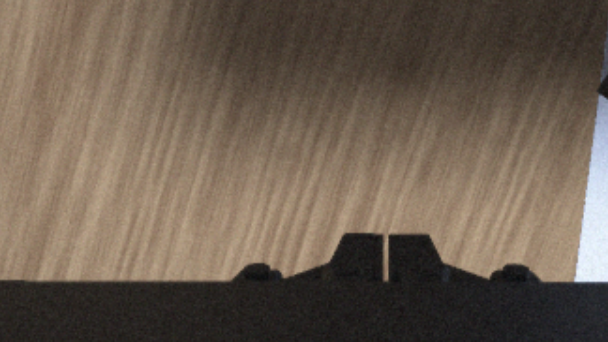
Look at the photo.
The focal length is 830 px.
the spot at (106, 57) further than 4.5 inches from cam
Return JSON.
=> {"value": true}
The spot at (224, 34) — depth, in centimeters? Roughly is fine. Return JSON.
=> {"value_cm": 25}
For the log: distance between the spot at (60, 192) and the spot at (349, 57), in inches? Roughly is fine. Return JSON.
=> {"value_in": 4}
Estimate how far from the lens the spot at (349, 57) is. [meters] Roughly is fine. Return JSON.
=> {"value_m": 0.25}
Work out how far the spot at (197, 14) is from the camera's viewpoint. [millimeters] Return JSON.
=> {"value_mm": 250}
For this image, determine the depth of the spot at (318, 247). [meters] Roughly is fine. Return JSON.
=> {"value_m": 0.26}
